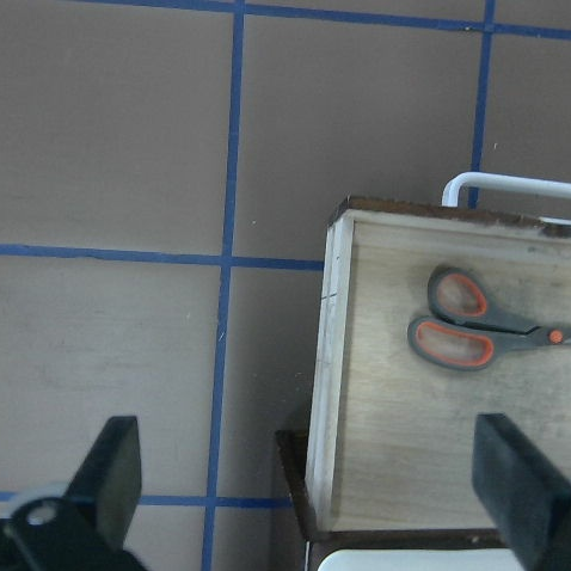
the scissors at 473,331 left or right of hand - Right
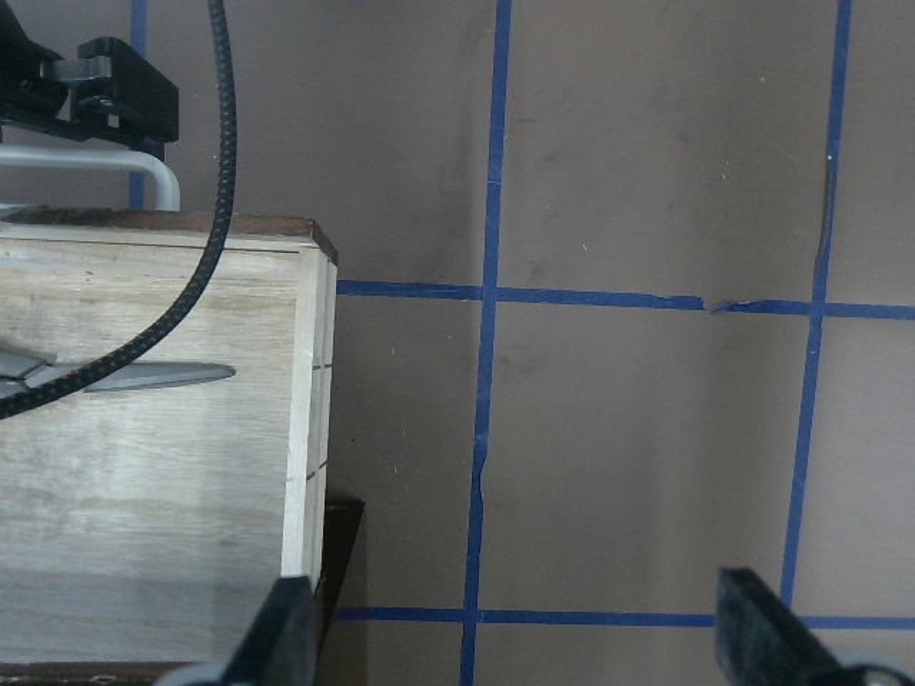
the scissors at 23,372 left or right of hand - Left
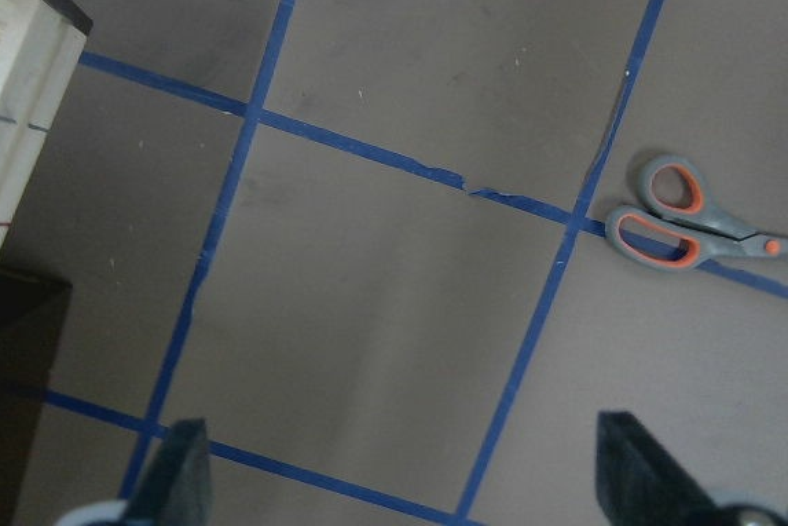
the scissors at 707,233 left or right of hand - Right
